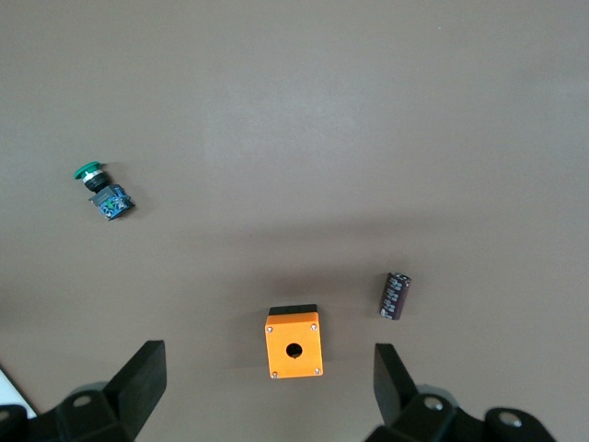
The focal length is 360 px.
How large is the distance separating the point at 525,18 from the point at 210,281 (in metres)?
0.559

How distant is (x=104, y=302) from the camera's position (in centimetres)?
54.0

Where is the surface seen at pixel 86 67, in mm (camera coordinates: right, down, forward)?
(-288, -211, 482)

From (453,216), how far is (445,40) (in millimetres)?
237

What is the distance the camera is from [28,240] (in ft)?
1.724

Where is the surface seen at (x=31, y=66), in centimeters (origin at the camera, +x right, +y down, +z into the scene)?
(-36.3, -21.3, 48.3)

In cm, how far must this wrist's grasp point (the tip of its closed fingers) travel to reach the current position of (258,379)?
43.8

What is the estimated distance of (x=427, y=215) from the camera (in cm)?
50.7

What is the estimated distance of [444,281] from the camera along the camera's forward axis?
52.3cm

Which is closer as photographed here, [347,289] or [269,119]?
[269,119]

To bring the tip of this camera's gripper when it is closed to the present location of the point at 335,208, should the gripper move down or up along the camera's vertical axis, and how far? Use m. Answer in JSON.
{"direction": "up", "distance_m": 0.079}

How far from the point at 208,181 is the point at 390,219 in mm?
265

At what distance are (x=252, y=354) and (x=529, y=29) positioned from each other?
59.7 cm

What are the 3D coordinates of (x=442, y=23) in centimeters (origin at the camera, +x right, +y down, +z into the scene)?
(19.1, -26.1, 46.4)

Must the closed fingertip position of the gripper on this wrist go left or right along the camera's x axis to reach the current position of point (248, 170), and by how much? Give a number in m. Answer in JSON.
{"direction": "left", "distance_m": 0.058}

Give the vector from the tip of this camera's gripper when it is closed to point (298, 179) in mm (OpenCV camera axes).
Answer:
(13, -121, 338)

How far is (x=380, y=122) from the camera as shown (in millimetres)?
486

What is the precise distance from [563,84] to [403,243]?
300 mm

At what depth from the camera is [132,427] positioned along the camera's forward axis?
122 millimetres

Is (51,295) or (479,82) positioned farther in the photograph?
(51,295)

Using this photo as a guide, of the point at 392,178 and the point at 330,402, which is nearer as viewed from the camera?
the point at 392,178

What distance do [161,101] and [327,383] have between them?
484 mm

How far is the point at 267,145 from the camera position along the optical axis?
1.624ft

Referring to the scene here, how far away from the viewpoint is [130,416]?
11.9cm

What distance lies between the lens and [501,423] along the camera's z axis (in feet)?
0.311
